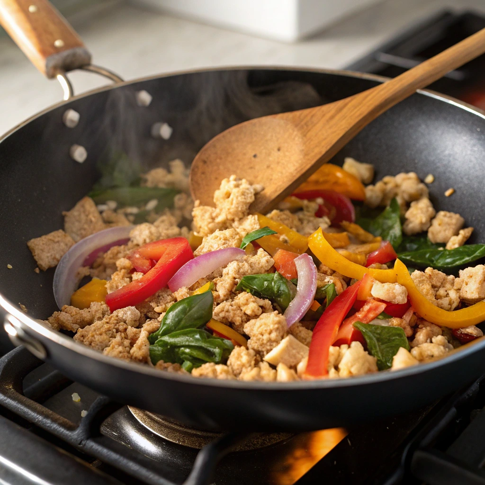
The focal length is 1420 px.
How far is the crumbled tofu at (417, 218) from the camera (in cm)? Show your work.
Endpoints: (426, 197), (409, 234)
Physical span ≈ 2.4 cm
Apparent span = sqrt((426 - 409)^2 + (234 - 197)^2) = 41 px
Depth = focal length * physical span / apparent span = 1420 * 2.4 / 41 = 83.1 cm
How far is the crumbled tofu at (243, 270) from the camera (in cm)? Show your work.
Endpoints: (214, 300), (272, 258)
Physical span ≈ 3.8 cm
Apparent span = sqrt((272 - 214)^2 + (300 - 258)^2) = 72 px
Depth = focal length * physical span / apparent span = 1420 * 3.8 / 72 = 74.9 cm
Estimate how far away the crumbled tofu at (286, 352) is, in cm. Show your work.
Endpoints: (271, 364), (297, 339)
Physical span ≈ 1.8 cm
Apparent span = sqrt((297 - 271)^2 + (364 - 339)^2) = 36 px
Depth = focal length * physical span / apparent span = 1420 * 1.8 / 36 = 71.0 cm
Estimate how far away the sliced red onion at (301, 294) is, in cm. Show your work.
Endpoints: (304, 253), (291, 325)
Physical span ≈ 3.9 cm
Apparent span = sqrt((304 - 291)^2 + (325 - 253)^2) = 73 px
Depth = focal length * physical span / apparent span = 1420 * 3.9 / 73 = 75.9 cm
